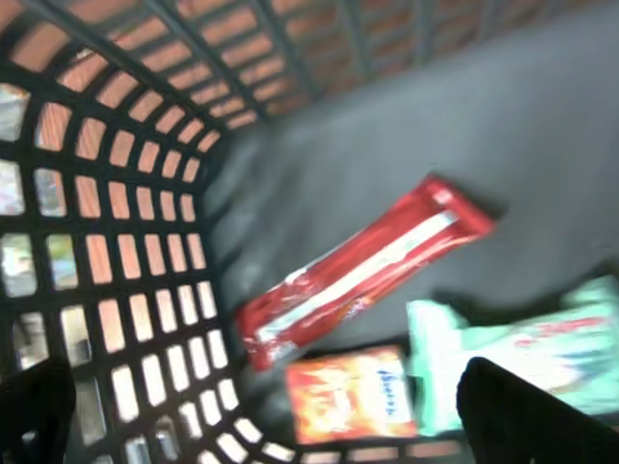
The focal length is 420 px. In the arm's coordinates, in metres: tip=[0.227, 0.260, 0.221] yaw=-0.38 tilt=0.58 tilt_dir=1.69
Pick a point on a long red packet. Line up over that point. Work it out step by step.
Long red packet: pixel (357, 270)
Going straight down, the gripper lands at: (347, 300)
Gap right in the picture ≈ 0.007 m
Gap up in the picture ≈ 0.019 m
Picture right, in the arm's axes = (cos(yaw), sin(yaw)) = (cos(-0.38), sin(-0.38)) = (0.929, -0.371)
Picture up, in the arm's axes = (-sin(yaw), cos(yaw)) = (0.371, 0.929)
Move = gap right * picture right + gap up * picture up = 0.007 * (0.929, -0.371) + 0.019 * (0.371, 0.929) = (0.014, 0.015) m
New position = tip + move = (0.227, 0.260) + (0.014, 0.015) = (0.241, 0.275) m
Distance to move = sqrt(0.014^2 + 0.015^2) = 0.021 m
Lined up before moving (within 0.02 m)? 0.021 >= 0.02, so no
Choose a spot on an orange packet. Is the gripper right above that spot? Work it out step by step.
Orange packet: pixel (350, 395)
Going straight down, the gripper lands at: (347, 300)
Gap right in the picture ≈ 0.002 m
Gap up in the picture ≈ -0.057 m
Picture right, in the arm's axes = (cos(yaw), sin(yaw)) = (cos(-0.38), sin(-0.38)) = (0.929, -0.371)
Picture up, in the arm's axes = (-sin(yaw), cos(yaw)) = (0.371, 0.929)
Move = gap right * picture right + gap up * picture up = 0.002 * (0.929, -0.371) + (-0.057) * (0.371, 0.929) = (-0.019, -0.054) m
New position = tip + move = (0.227, 0.260) + (-0.019, -0.054) = (0.208, 0.206) m
Distance to move = sqrt((-0.019)^2 + (-0.054)^2) = 0.057 m
Lined up (within 0.02 m)? 0.057 >= 0.02, so no
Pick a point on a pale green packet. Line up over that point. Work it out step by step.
Pale green packet: pixel (531, 348)
Going straight down, the gripper lands at: (347, 300)
Gap right in the picture ≈ 0.099 m
Gap up in the picture ≈ -0.021 m
Picture right, in the arm's axes = (cos(yaw), sin(yaw)) = (cos(-0.38), sin(-0.38)) = (0.929, -0.371)
Picture up, in the arm's axes = (-sin(yaw), cos(yaw)) = (0.371, 0.929)
Move = gap right * picture right + gap up * picture up = 0.099 * (0.929, -0.371) + (-0.021) * (0.371, 0.929) = (0.084, -0.056) m
New position = tip + move = (0.227, 0.260) + (0.084, -0.056) = (0.311, 0.204) m
Distance to move = sqrt(0.084^2 + (-0.056)^2) = 0.101 m
Lined up before moving (within 0.02 m)? 0.101 >= 0.02, so no
